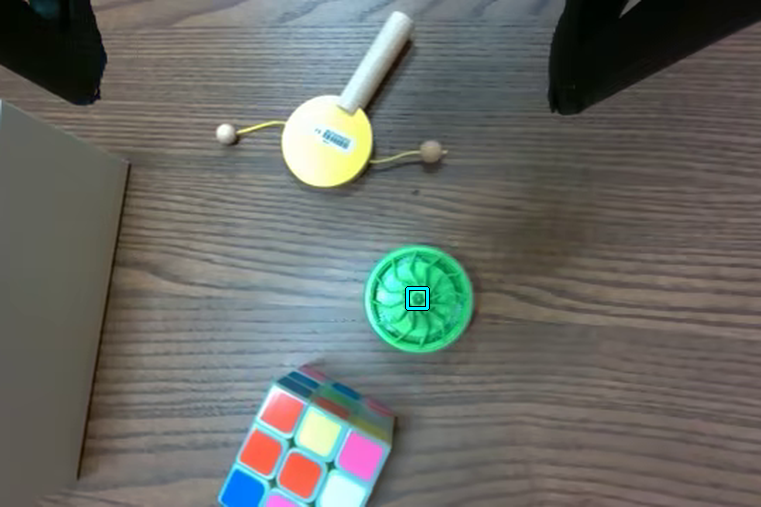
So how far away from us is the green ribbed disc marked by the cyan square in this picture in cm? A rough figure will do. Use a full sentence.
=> The range from the camera to the green ribbed disc marked by the cyan square is 22 cm.
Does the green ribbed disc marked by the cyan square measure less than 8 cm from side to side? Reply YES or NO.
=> YES
